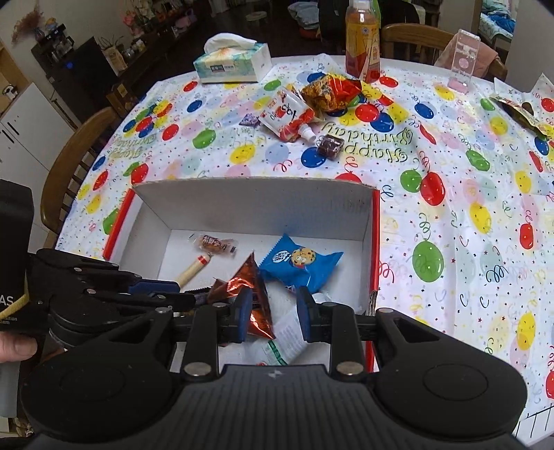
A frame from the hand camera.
relative depth the tissue box @ <232, 64> wrt the orange-red crinkled snack bag @ <329, 92>: 113 millimeters
distance the small dark wrapped sweet @ <331, 145> to the orange drink bottle @ <362, 45>: 237 millimeters
camera range to the red-and-white spouted pouch @ <289, 114>: 383 millimeters
estimated depth of the orange drink bottle @ <362, 45>: 374 millimeters
the small dark wrapped sweet @ <331, 145> distance from lens: 360 millimeters
depth to the balloon-print birthday tablecloth @ <450, 173>: 316 millimeters
pixel <217, 81> z-depth: 542 millimeters
farther of pixel <137, 259> and pixel <79, 297>: pixel <137, 259>
